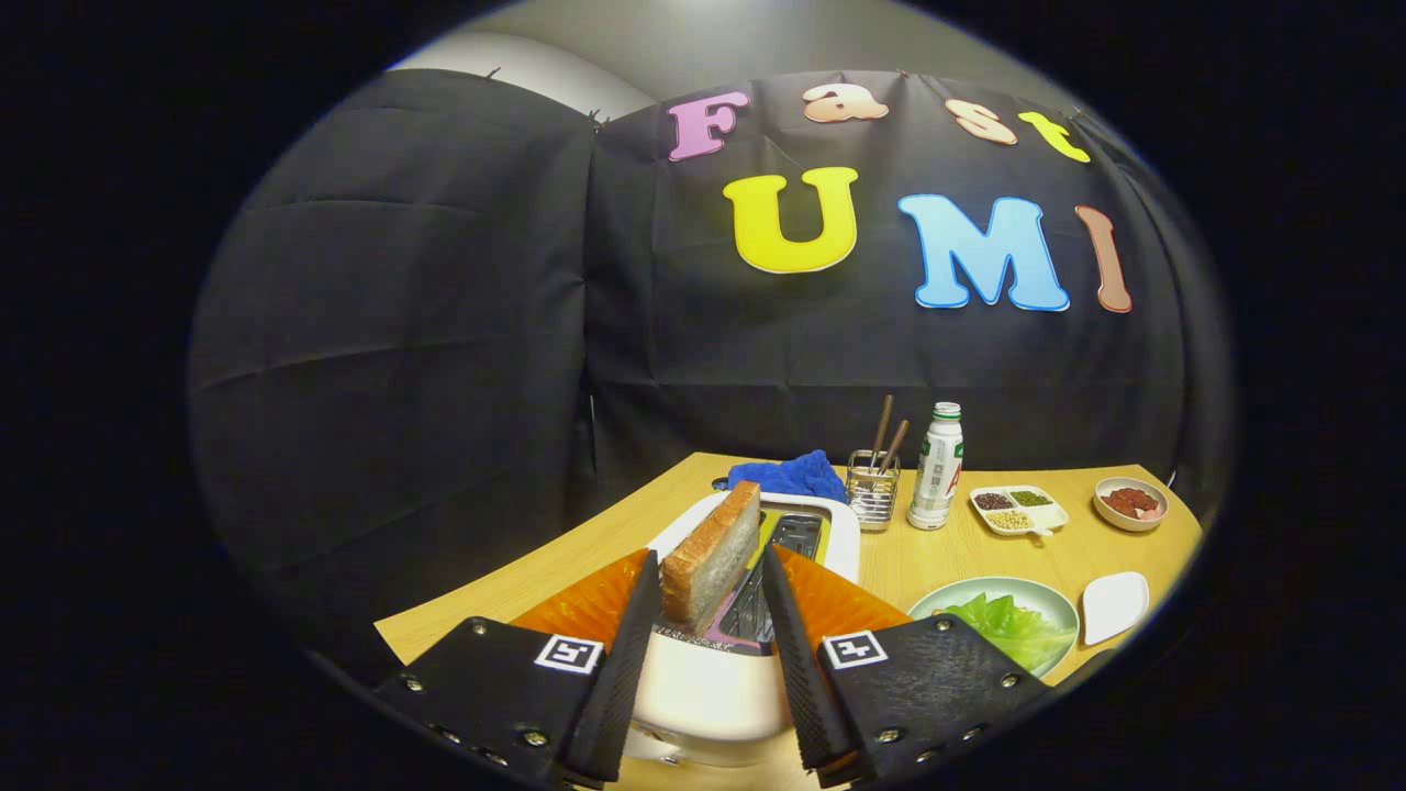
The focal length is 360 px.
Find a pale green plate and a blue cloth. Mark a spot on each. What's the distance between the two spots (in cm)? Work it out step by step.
Pale green plate: pixel (949, 594), depth ≈ 26.0 cm
Blue cloth: pixel (803, 476), depth ≈ 52.1 cm
Difference across the image ≈ 14.7 cm
Depth difference = 52.1 − 26.0 = 26.1 cm
Distance = √(difference across the image² + depth difference²) = √(14.7² + 26.1²) = 30.0 cm
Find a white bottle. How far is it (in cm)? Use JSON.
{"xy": [939, 463], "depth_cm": 40.4}
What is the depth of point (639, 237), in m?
0.814
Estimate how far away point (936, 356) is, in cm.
59.4
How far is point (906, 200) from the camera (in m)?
0.540
